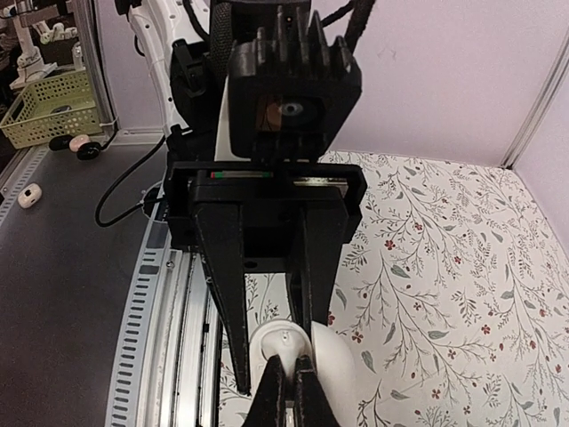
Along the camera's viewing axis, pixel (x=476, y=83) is 54.0 cm out.
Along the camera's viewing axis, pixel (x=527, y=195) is 58.5 cm out.
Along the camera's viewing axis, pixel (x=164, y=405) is 27.7 cm out.
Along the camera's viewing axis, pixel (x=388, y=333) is 36.0 cm out.
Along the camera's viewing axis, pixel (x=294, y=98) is 7.6 cm out.
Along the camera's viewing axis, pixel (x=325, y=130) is 9.2 cm out.
